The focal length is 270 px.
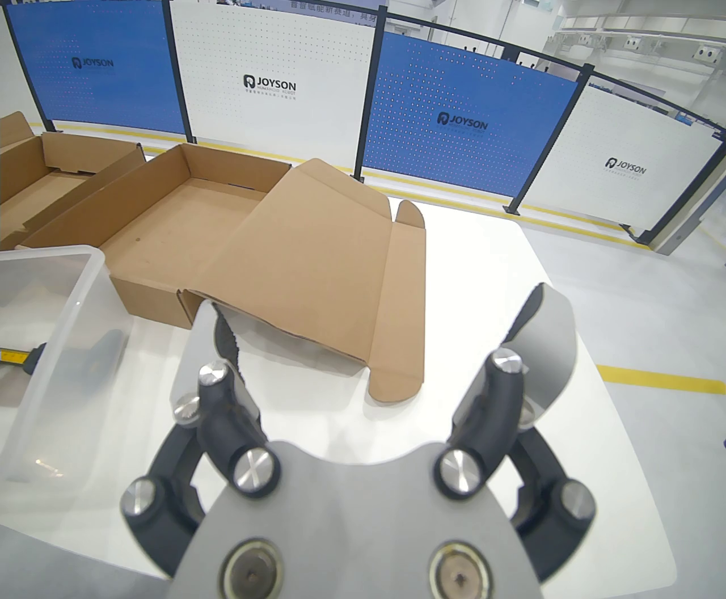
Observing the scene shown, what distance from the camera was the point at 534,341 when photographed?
0.270ft

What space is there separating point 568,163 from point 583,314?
1.343 metres

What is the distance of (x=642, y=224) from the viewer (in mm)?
2395

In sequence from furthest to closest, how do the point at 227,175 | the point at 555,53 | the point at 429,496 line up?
1. the point at 555,53
2. the point at 227,175
3. the point at 429,496

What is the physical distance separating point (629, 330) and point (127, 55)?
4.009m

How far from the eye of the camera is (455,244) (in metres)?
0.503

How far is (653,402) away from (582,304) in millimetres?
634

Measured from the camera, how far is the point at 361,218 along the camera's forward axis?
0.469m

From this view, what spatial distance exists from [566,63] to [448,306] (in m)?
2.479

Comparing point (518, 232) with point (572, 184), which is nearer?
point (518, 232)

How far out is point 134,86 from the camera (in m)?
2.040

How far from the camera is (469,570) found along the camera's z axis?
0.044m

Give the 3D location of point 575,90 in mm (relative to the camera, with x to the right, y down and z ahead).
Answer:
(1517, -1396, 1789)

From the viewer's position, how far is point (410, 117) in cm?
207.2

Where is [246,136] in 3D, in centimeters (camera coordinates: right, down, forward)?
(-98.9, -130.3, 229.6)

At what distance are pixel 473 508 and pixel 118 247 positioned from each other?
0.496 metres

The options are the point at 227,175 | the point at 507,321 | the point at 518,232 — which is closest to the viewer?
the point at 507,321

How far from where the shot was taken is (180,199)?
18.36 inches

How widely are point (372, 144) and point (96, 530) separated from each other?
2512 mm

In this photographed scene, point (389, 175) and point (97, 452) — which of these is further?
point (389, 175)

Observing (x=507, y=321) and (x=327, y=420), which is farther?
(x=507, y=321)

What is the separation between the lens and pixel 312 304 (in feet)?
1.043

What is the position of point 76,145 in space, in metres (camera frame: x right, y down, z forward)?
(-0.515, -0.258, 0.445)
